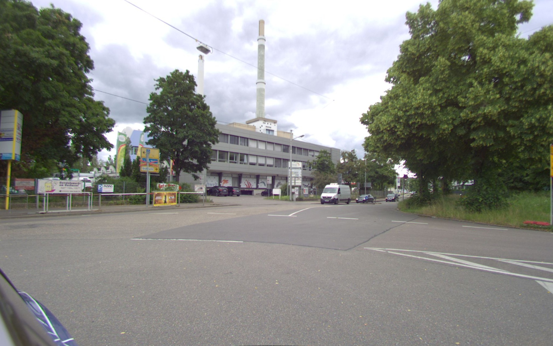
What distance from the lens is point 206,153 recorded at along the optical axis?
84.2 ft

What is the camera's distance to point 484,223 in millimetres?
13755

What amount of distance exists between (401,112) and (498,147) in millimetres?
4754

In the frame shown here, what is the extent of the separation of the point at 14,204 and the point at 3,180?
2957mm

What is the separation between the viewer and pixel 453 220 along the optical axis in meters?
15.4

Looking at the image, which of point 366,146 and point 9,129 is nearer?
point 9,129

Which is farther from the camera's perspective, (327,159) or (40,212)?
(327,159)

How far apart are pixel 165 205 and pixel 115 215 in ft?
14.4

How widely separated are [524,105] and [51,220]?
69.5 feet

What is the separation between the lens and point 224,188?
47613 millimetres

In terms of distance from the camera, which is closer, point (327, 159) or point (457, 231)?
point (457, 231)

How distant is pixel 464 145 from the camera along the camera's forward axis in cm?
1647

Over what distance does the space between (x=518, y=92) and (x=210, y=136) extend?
21250 millimetres

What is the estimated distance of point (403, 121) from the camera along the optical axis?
1572 centimetres

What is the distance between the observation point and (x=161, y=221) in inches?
438

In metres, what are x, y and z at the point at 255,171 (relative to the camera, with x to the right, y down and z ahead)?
(-3.43, 0.01, 57.57)

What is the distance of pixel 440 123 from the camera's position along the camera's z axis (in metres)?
15.1

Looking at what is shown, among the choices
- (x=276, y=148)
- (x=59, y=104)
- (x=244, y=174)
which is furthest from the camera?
(x=276, y=148)

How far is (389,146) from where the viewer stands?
18.6 m

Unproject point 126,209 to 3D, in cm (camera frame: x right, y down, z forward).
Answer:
(-885, 220, 1741)

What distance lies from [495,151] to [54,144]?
95.6ft

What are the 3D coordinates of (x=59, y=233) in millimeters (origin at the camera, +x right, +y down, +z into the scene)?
(-6049, 1702, 8177)

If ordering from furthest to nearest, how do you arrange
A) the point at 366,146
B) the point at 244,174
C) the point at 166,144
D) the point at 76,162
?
the point at 244,174
the point at 366,146
the point at 166,144
the point at 76,162
